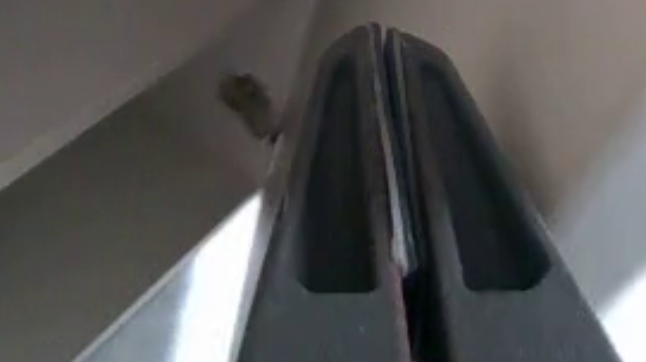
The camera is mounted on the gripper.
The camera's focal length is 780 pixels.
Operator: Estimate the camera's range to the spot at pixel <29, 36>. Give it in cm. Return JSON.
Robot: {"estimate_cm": 43.9}
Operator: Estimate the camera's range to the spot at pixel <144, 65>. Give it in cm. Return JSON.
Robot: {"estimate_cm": 44.7}
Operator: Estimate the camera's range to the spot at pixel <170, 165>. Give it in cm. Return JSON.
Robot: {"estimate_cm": 75.4}
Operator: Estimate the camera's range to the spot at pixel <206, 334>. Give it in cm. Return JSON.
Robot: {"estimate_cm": 82.6}
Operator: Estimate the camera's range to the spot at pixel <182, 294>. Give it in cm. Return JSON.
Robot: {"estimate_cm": 83.4}
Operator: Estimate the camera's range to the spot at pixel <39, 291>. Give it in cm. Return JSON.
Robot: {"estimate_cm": 64.2}
